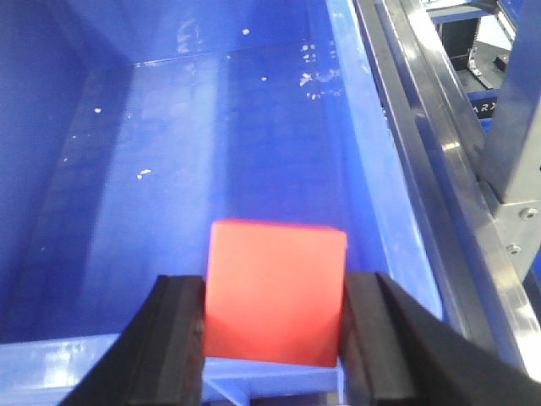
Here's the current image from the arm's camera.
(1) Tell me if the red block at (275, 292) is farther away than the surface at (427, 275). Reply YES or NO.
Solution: NO.
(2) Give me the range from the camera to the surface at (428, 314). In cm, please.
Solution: 8.7 centimetres.
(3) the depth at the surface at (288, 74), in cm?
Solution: 54.0 centimetres.
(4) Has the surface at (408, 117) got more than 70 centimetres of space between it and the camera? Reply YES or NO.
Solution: NO.
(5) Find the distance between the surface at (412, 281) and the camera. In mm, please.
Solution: 177 millimetres.
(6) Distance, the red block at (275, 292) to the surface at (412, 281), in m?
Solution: 0.093 metres.
